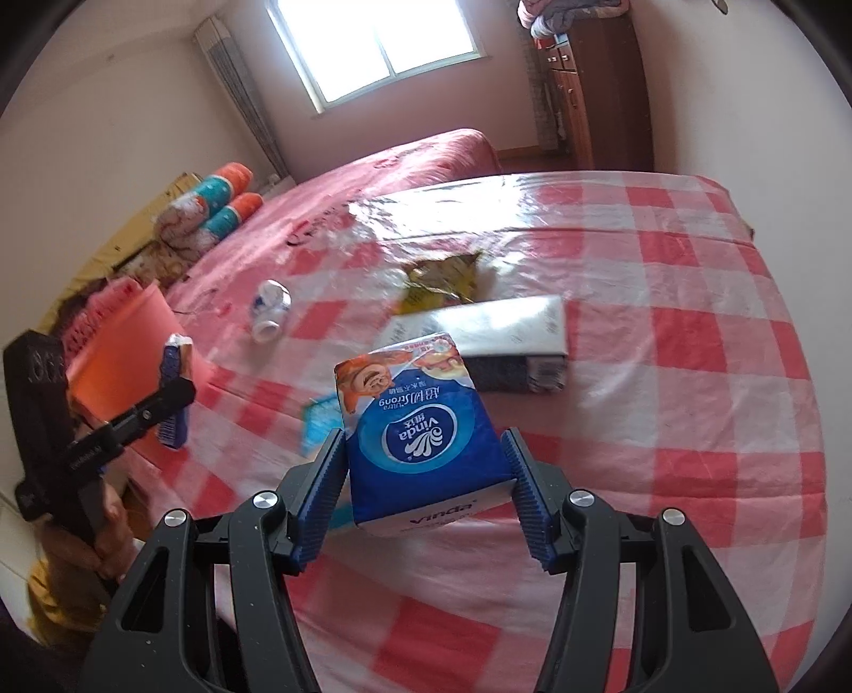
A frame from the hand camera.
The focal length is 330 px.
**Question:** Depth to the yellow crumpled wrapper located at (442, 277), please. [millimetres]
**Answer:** Somewhere near 266 millimetres.

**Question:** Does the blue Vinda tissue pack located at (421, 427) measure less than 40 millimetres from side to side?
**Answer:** No

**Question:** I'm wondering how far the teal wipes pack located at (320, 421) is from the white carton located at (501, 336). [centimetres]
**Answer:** Somewhere around 12.8 centimetres.

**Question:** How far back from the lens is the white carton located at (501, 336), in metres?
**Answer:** That's 0.191 metres.

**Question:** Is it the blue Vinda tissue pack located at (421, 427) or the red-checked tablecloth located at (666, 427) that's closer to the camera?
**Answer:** The blue Vinda tissue pack, by the look of it.

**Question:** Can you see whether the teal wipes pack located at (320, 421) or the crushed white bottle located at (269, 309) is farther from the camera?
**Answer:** The crushed white bottle is more distant.

